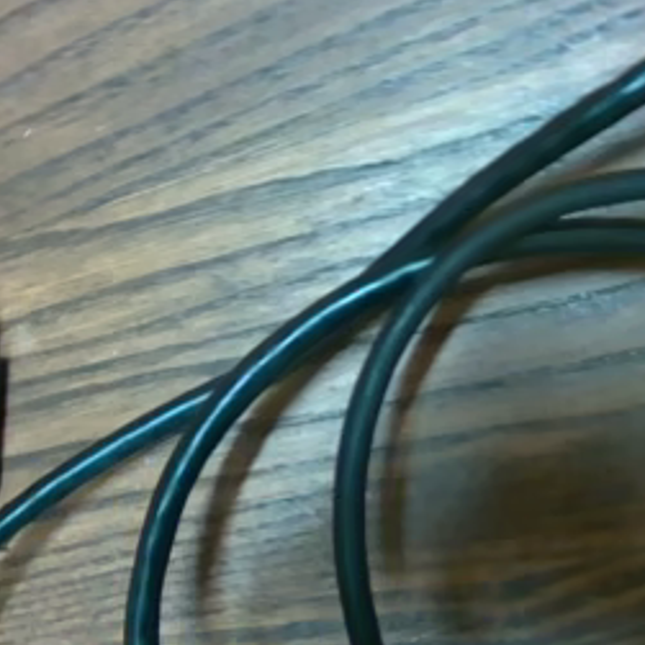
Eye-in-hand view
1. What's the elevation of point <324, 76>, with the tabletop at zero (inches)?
0.0 inches.
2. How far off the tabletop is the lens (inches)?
5.0 inches.
